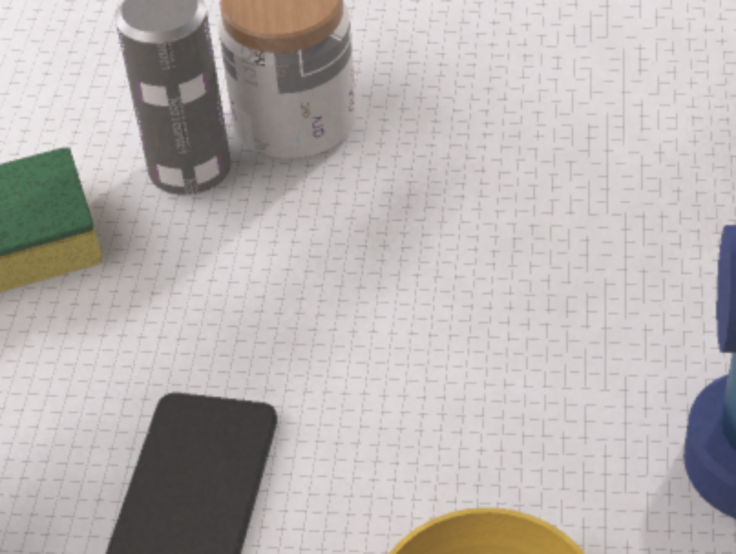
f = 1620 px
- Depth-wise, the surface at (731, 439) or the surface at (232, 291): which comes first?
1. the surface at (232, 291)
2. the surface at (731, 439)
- 2
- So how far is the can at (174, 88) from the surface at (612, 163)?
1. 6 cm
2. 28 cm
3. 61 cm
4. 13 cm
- 2
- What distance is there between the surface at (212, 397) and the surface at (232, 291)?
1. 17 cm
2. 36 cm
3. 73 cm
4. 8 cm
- 4
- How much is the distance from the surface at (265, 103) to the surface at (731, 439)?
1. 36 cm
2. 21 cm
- 1
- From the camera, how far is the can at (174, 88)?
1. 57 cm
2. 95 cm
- 2
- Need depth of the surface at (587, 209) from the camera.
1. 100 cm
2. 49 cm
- 1
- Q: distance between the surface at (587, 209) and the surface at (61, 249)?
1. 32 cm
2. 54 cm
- 1
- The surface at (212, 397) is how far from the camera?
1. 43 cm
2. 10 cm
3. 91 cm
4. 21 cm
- 3
